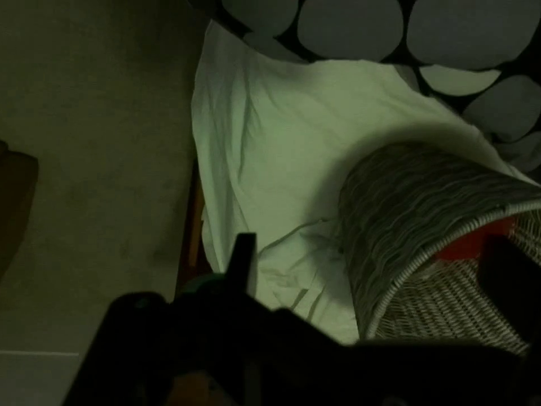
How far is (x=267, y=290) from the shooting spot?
0.673m

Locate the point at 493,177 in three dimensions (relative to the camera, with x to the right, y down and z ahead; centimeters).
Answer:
(21.0, -2.4, 38.1)

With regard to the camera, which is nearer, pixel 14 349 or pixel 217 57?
pixel 217 57

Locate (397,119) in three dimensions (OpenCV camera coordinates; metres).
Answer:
(0.171, -0.112, 0.550)

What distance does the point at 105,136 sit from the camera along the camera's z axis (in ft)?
4.186

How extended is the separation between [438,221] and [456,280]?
0.962ft

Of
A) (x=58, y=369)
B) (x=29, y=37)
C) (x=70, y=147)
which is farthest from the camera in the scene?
(x=58, y=369)

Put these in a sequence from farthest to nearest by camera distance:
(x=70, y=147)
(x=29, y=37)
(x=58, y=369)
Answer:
1. (x=58, y=369)
2. (x=70, y=147)
3. (x=29, y=37)

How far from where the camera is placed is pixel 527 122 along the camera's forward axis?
0.509 meters

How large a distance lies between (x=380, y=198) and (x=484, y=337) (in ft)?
0.804

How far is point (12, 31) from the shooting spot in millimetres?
1107

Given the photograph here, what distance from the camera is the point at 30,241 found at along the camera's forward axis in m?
1.451

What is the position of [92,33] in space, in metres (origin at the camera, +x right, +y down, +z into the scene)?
(-0.471, -0.449, 1.120)

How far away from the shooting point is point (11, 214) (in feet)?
3.835

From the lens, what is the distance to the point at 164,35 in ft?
3.724

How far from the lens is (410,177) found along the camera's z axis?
17.51 inches

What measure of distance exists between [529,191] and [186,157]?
111.7cm

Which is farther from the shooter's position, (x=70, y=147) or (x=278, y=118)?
(x=70, y=147)

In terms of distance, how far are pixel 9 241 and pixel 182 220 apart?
1.685ft

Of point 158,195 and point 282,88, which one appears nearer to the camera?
point 282,88

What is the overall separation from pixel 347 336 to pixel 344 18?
1.677ft

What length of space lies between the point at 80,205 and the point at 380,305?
1.268m

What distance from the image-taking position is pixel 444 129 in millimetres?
560
